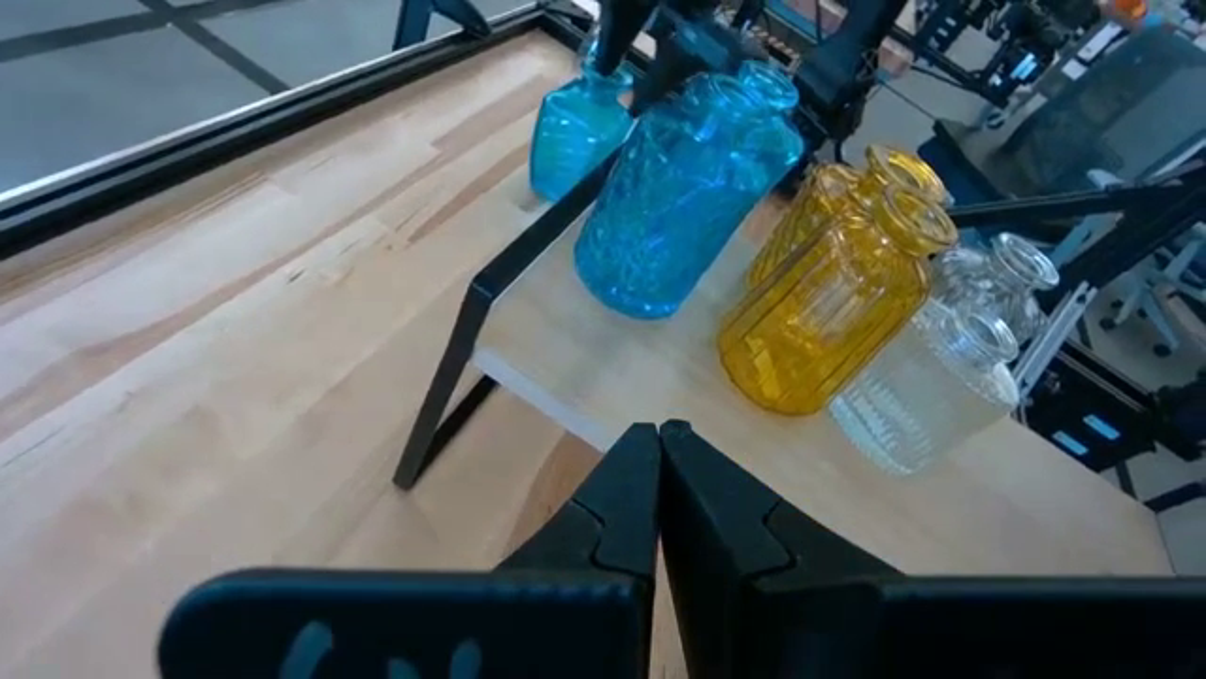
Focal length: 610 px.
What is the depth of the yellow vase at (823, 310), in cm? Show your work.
True size ≈ 11.5 cm
Edges: (742, 392), (930, 204)
Size in the image = √((930 - 742)² + (392 - 204)²) = 266 px
Distance = focal length × true size / size in the image = 610 × 11.5 / 266 = 26.4 cm
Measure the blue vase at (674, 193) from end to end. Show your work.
True size ≈ 13.4 cm
Edges: (593, 294), (773, 71)
Size in the image = √((773 - 593)² + (294 - 71)²) = 287 px
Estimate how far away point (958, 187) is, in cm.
216.9
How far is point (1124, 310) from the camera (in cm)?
318.3
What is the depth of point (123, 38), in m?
1.696
